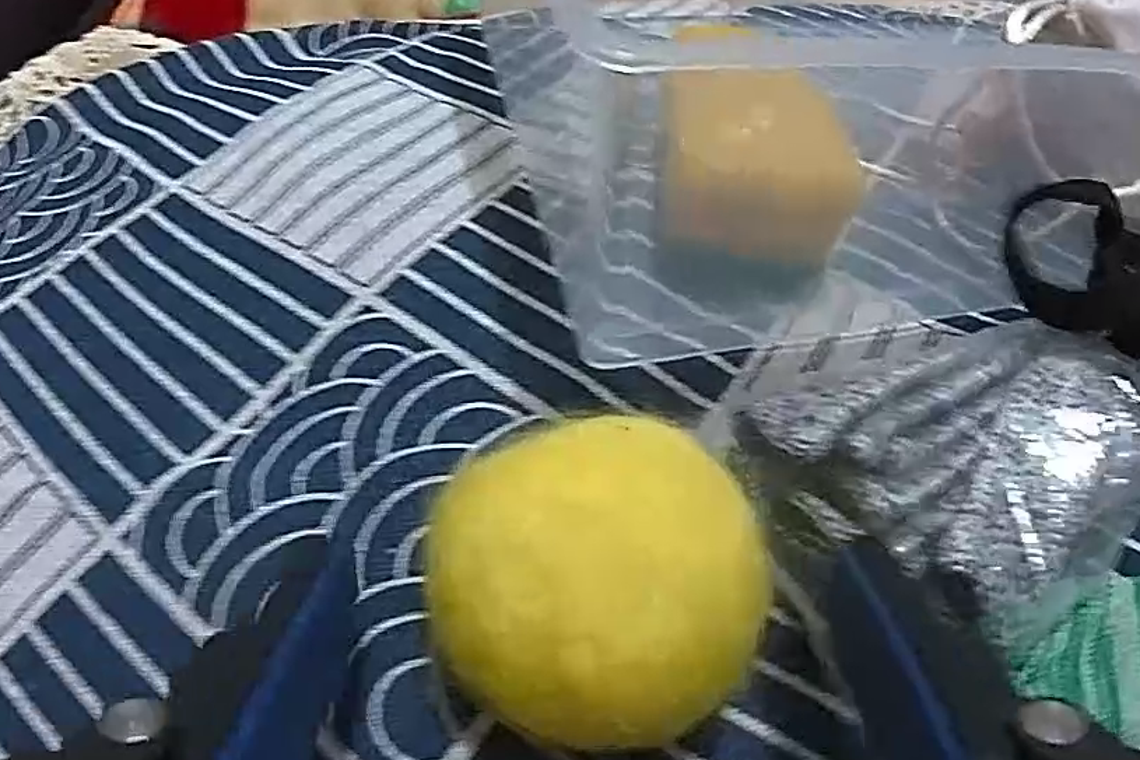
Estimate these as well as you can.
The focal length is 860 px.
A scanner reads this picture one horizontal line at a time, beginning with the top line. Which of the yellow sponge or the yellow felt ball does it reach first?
the yellow sponge
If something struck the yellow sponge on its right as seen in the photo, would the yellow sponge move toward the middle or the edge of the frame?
the middle
